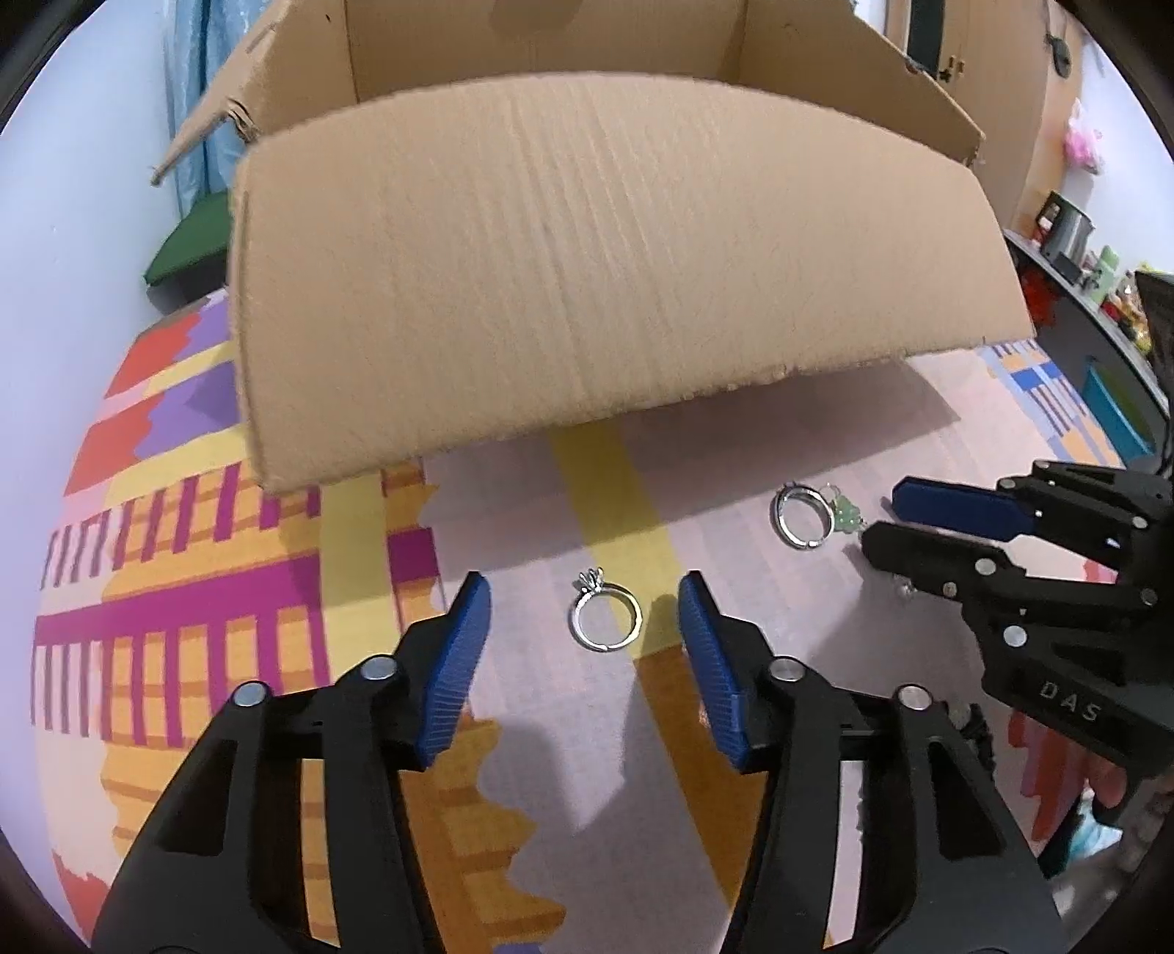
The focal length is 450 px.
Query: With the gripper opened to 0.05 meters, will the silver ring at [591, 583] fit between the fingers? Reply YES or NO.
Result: YES
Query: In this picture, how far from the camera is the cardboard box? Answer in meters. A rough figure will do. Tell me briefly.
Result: It's roughly 0.08 meters from the lens.
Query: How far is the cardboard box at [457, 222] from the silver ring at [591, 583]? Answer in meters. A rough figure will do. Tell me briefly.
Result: roughly 0.10 meters
